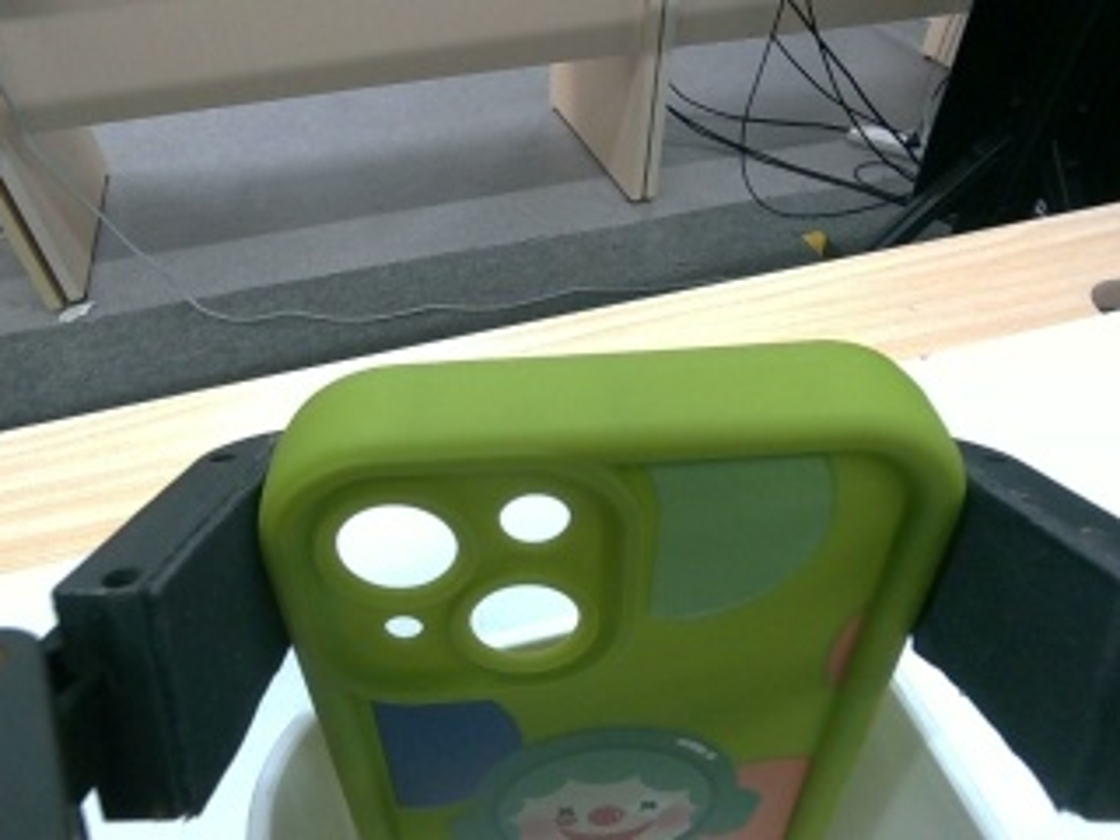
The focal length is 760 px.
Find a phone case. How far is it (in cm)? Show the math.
Location: (603, 547)
Opposite edges: (274, 591), (925, 591)
Size in pixels = 925 - 274 = 651 px
Physical size ≈ 6.7 cm
Distance from the camera = focal length * physical size / size in pixels = 760 * 6.7 / 651 = 7.8 cm
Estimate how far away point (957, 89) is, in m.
1.188
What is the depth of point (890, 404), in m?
0.068
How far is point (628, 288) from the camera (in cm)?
150.4
